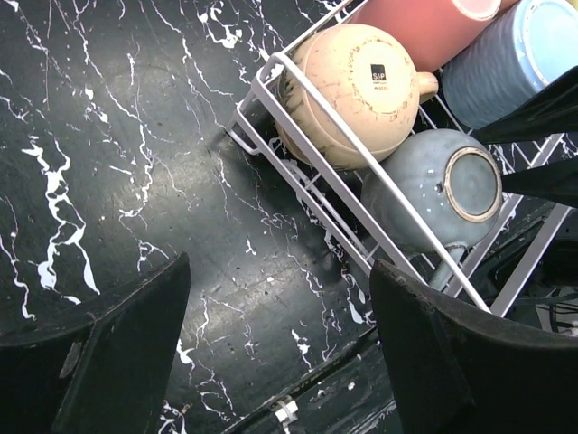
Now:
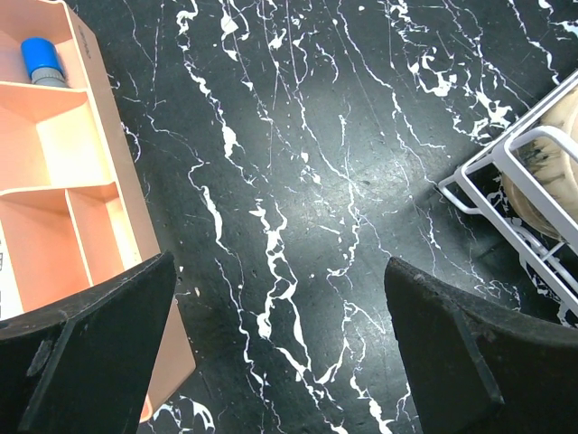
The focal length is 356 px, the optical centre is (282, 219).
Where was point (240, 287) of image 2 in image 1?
[14, 234]
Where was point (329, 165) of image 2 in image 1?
[117, 103]
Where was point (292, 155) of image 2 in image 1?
[73, 91]
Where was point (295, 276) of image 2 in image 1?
[83, 219]
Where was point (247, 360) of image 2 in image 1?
[26, 315]
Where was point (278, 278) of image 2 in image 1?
[62, 223]
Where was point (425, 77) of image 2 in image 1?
[214, 28]
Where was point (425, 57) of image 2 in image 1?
[213, 9]
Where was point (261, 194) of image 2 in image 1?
[36, 131]
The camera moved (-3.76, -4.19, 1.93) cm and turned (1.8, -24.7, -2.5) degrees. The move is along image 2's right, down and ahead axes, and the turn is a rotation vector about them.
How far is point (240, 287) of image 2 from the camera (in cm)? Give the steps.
Match in image 1: (14, 234)
Lens distortion: small
Corrected for the turn = (14, 234) rotated by (-1.8, 24.7, 2.5) degrees = (204, 235)
Disparity in y = 235 - 287 = -52 px
Pixels from centre = 235 - 219 = 16 px
Depth = (focal length * move down - pixels from centre * move ahead) / disparity = (356 * (-4.19) - 16 * 1.93) / (-52) = (-1491.64 - 30.88) / (-52) = -1522.52 / (-52) = 29.3 cm
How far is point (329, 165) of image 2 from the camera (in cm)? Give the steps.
Match in image 1: (117, 103)
Lens distortion: small
Corrected for the turn = (117, 103) rotated by (-1.8, 24.7, 2.5) degrees = (286, 122)
Disparity in x = 286 - 329 = -43 px
Pixels from centre = 286 - 282 = 4 px
Depth = (focal length * move right - pixels from centre * move ahead) / disparity = (356 * (-3.76) - 4 * 1.93) / (-43) = (-1338.56 - 7.72) / (-43) = -1346.28 / (-43) = 31.3 cm
